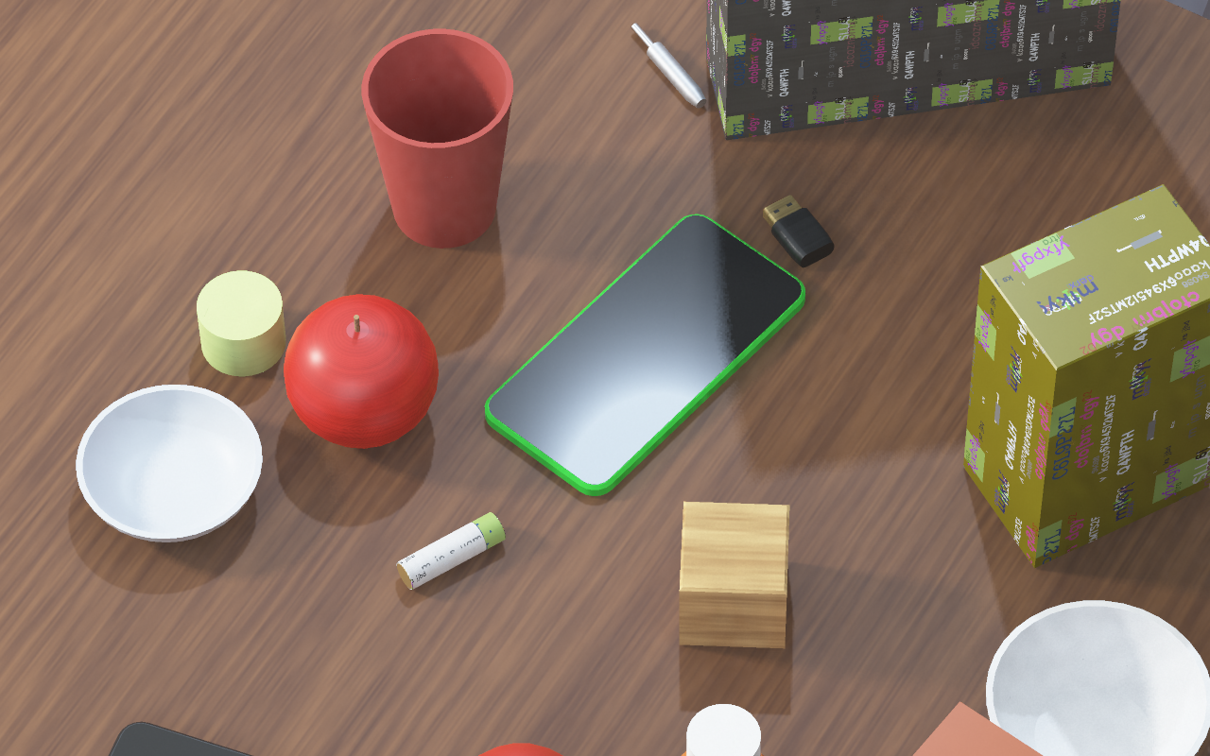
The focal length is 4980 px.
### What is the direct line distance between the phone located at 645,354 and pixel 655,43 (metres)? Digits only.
0.19

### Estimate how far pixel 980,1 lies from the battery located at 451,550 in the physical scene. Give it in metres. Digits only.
0.37

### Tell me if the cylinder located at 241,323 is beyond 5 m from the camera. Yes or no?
No

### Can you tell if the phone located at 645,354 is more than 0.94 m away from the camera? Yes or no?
Yes

